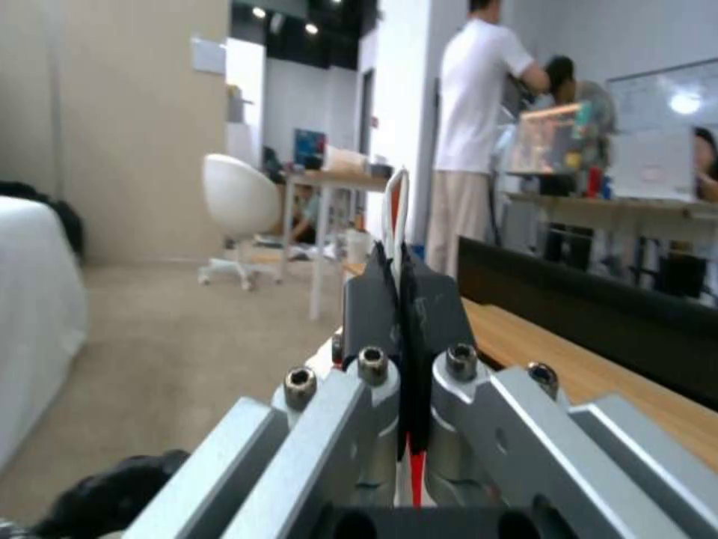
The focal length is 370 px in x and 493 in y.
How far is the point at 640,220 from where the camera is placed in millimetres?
1686

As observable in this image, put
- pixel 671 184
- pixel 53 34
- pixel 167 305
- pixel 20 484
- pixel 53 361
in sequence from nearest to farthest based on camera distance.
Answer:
pixel 20 484 < pixel 53 361 < pixel 671 184 < pixel 167 305 < pixel 53 34

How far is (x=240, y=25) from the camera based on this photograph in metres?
6.00

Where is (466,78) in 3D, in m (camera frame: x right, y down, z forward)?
(0.556, -0.726, 1.874)

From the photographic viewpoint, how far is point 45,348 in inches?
50.72

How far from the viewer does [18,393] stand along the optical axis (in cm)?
111.2

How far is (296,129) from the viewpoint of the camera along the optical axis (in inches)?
243.75

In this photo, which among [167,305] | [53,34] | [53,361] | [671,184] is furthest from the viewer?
[53,34]

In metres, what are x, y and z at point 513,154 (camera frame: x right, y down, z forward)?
(1.096, -0.595, 2.568)

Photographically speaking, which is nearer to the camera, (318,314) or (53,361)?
(53,361)

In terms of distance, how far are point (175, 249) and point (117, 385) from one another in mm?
1939

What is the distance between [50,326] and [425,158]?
2.97 meters

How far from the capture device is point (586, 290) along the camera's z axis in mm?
1071

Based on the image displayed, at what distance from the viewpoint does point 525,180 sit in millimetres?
2618

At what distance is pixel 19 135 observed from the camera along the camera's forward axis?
8.761ft

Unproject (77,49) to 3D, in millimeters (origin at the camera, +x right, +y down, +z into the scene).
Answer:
(-2123, -1229, 2742)

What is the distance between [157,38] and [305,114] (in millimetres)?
3399

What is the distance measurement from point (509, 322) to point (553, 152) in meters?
1.48

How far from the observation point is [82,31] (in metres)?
2.74

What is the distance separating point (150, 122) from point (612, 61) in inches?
175.18

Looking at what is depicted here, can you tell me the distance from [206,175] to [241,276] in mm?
639

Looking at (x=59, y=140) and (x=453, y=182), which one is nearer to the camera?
(x=453, y=182)

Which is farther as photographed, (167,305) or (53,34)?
(53,34)
